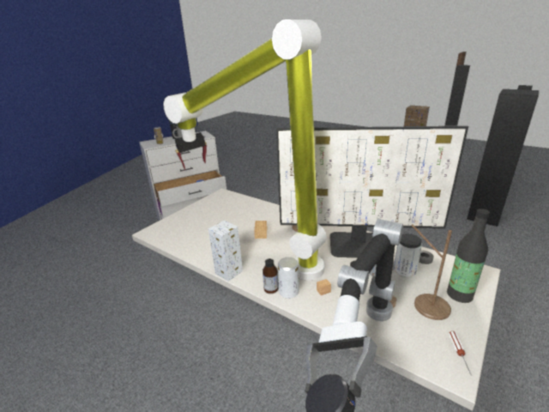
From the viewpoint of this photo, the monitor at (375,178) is 1177 mm away.
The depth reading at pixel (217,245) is 1113 mm.
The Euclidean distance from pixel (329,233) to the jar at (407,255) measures 377 mm.
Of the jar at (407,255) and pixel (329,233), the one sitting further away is pixel (329,233).
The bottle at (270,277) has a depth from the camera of 1064 mm.
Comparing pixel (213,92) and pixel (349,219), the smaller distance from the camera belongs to pixel (213,92).
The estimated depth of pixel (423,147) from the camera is 1106 mm.
